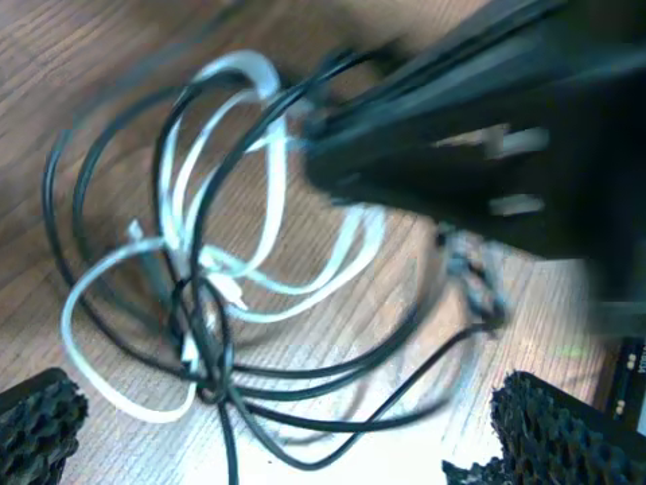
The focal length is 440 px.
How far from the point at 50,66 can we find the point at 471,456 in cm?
36.7

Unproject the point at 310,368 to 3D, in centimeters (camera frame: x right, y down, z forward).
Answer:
(-0.8, 7.8, 27.0)

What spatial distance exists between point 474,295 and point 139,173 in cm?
25.3

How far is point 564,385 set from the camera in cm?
35.5

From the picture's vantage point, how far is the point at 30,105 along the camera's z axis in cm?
23.7

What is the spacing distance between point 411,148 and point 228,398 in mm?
184

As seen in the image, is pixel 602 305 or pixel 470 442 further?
pixel 470 442

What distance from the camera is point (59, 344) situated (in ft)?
0.71

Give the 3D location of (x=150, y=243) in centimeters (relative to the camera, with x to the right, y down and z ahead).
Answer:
(-10.1, 0.0, 24.7)

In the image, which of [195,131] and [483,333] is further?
[483,333]

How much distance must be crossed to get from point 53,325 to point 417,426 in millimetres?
229

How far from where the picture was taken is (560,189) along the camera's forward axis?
4.31 inches

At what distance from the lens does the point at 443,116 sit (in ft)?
0.36

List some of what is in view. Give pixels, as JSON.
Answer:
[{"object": "thin white cable", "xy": [205, 136]}]

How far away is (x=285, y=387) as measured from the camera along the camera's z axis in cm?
26.1

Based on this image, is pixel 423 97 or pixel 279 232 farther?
pixel 279 232

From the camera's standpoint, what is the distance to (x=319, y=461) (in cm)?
25.9

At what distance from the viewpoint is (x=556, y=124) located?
0.322 ft
